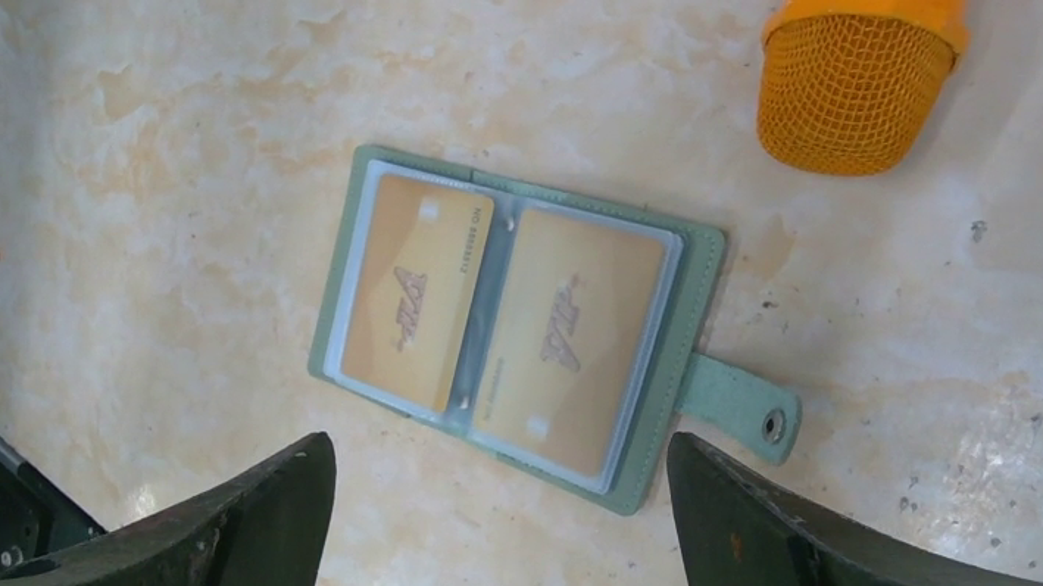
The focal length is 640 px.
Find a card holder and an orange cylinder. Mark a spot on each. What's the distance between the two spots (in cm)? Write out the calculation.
Card holder: pixel (515, 298), depth ≈ 23.5 cm
Orange cylinder: pixel (862, 55), depth ≈ 15.3 cm
Gap in the image plane ≈ 9.9 cm
Depth gap = 23.5 - 15.3 = 8.2 cm
Distance = √(gap in the image plane² + depth gap²) = √(9.9² + 8.2²) = 12.9 cm
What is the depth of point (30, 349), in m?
0.40
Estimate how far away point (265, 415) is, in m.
0.31
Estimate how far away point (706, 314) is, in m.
0.22
